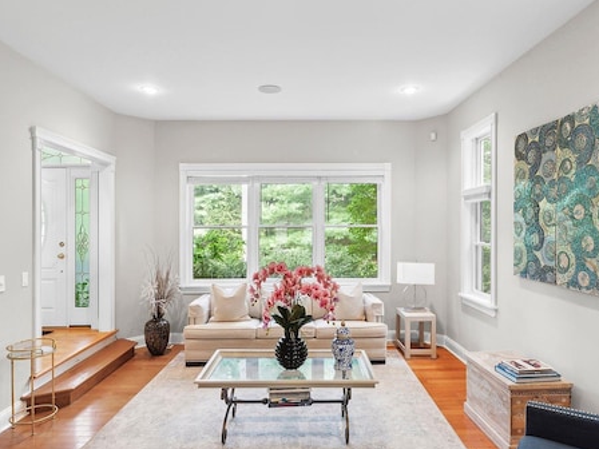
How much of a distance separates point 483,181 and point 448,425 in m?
2.62

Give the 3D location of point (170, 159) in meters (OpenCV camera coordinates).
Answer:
(-1.69, -0.85, 5.65)

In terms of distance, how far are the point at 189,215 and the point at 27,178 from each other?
92.7 inches

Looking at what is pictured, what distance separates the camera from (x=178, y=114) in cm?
530

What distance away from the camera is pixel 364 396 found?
12.4 feet

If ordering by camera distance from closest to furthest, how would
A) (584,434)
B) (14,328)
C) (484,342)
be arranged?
(584,434), (14,328), (484,342)

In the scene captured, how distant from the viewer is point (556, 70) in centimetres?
315

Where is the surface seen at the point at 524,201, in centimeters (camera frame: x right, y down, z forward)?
(177, -18, 349)

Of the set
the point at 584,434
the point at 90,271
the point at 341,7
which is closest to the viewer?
the point at 584,434

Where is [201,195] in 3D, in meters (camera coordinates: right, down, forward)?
(-1.32, -0.38, 5.78)

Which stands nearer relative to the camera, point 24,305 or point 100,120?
point 24,305

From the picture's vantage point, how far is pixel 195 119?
5.60 meters

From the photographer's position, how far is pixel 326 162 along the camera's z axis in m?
5.71

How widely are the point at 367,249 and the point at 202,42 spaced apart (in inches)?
137

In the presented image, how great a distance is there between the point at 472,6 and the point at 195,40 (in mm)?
1893

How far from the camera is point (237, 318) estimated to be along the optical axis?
16.0 ft

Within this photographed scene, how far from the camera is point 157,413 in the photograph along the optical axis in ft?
11.2

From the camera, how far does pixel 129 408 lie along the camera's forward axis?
355 cm

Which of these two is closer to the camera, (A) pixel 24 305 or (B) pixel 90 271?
(A) pixel 24 305

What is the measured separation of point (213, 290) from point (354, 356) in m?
2.06

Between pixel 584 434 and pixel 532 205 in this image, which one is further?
pixel 532 205

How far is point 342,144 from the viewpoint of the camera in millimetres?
5716

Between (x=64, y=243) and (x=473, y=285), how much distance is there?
4.99 m
